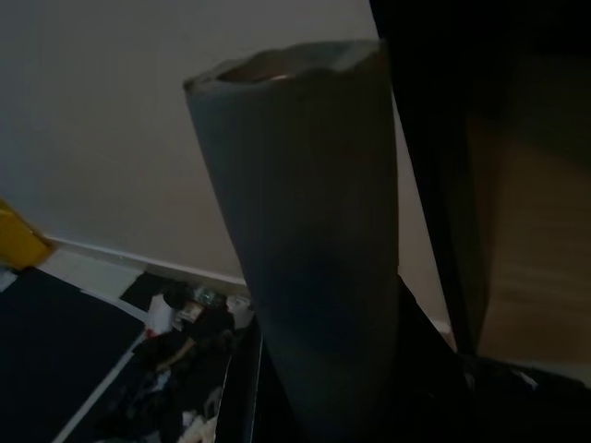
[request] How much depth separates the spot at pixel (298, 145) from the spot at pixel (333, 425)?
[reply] Around 2.0 cm.
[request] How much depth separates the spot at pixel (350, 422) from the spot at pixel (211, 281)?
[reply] Around 66.9 cm.
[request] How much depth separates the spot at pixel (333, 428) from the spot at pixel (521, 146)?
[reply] Around 69.3 cm.
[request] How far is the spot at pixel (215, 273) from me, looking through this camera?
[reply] Around 72.3 cm.
